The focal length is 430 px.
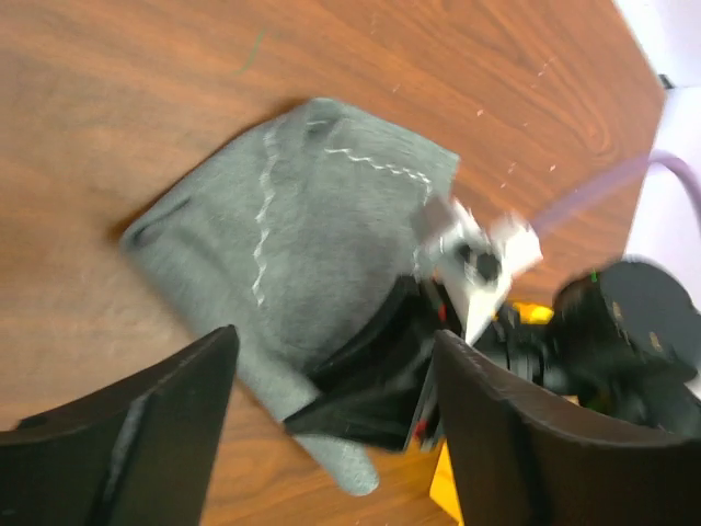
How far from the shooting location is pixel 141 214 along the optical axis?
0.719 ft

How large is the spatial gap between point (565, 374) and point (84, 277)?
0.279 m

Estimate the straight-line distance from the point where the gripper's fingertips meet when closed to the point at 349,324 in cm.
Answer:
18.8

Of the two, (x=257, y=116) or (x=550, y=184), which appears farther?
(x=550, y=184)

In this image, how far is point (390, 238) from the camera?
34.5 cm

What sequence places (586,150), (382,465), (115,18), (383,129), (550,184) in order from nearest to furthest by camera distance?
(115,18)
(383,129)
(382,465)
(550,184)
(586,150)

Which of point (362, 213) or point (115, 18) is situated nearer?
point (115, 18)

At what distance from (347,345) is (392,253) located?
3.65 inches

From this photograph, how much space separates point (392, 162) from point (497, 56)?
164 millimetres

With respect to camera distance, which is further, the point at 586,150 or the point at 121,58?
the point at 586,150

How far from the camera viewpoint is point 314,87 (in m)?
0.270

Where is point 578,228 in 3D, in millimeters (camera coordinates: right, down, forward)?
(310, -53, 595)

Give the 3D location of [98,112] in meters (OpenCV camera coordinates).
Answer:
(-0.121, -0.072, 0.197)

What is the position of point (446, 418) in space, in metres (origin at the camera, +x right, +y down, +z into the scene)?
(0.027, 0.046, 0.130)

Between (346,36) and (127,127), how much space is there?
0.151m

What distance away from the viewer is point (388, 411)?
271mm

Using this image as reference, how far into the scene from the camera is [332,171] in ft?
0.961

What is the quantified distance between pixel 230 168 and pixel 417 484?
38.2 centimetres

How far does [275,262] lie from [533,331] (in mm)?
175

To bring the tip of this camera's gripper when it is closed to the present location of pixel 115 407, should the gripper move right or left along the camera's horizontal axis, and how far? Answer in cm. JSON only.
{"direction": "left", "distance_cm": 3.6}

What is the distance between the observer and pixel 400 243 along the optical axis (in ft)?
1.160

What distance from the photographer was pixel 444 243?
0.217m

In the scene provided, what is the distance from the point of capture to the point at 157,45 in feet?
0.680

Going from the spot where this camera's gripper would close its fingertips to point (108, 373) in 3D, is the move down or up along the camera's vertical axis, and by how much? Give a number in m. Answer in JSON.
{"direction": "down", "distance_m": 0.032}

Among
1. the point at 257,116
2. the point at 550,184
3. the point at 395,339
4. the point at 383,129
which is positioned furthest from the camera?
the point at 550,184

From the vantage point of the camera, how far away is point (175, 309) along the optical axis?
23.9cm

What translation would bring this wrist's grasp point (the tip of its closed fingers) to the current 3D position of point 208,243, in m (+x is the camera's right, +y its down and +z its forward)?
(-0.077, -0.037, 0.096)
